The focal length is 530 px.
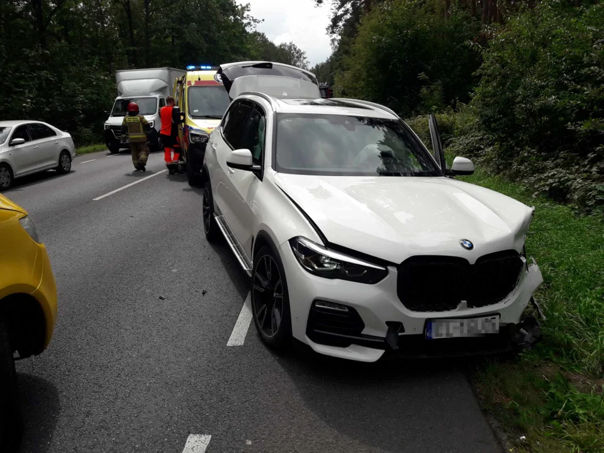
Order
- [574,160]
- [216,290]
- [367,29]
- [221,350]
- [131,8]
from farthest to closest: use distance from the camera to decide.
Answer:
[131,8] → [367,29] → [574,160] → [216,290] → [221,350]

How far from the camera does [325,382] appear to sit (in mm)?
3602

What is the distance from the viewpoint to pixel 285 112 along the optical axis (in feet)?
16.7

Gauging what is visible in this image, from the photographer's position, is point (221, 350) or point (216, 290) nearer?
point (221, 350)

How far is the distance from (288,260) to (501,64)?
395 inches

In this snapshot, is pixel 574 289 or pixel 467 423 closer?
pixel 467 423

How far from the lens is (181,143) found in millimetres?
13406

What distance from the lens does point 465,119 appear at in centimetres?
1513

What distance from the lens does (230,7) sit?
174 ft

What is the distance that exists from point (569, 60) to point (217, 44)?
44.8 m

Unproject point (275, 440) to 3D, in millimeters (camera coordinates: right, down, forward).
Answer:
(-151, 1209, 2982)

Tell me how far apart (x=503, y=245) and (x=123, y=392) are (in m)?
2.70

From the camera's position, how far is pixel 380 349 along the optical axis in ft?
11.2

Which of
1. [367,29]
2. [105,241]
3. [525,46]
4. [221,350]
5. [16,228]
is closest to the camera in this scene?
[16,228]

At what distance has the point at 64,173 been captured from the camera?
48.3 feet

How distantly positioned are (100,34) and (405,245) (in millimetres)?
43139

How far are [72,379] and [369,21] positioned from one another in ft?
80.7

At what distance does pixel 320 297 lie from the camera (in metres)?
3.34

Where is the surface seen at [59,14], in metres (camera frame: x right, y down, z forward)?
(-15.69, -13.74, 34.19)

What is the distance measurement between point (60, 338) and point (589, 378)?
3.93m

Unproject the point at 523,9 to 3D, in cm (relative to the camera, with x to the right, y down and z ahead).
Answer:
(574, -564, 1371)

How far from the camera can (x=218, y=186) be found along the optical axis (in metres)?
6.07
